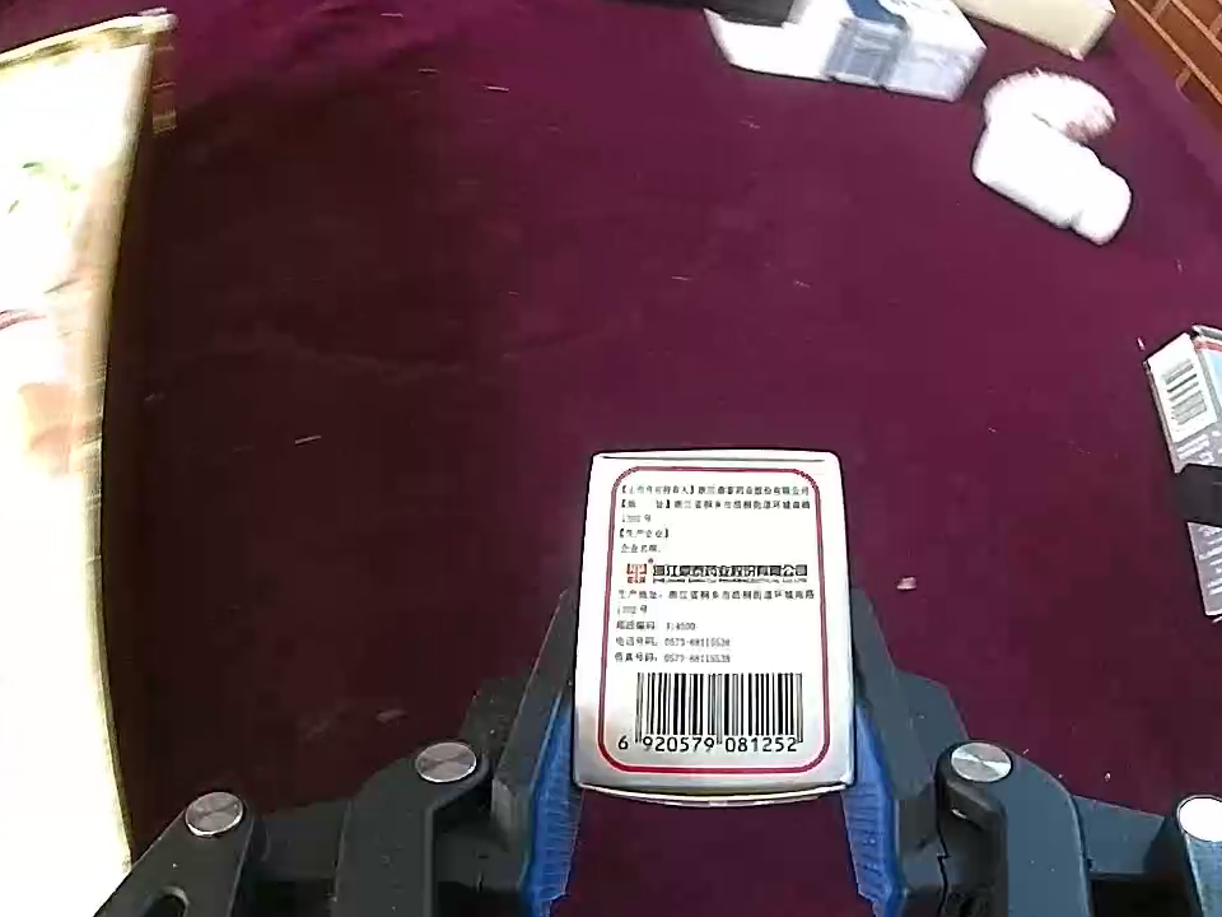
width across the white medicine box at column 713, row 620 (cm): 3.4
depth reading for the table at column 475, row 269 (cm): 21.8
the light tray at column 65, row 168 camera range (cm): 16.7
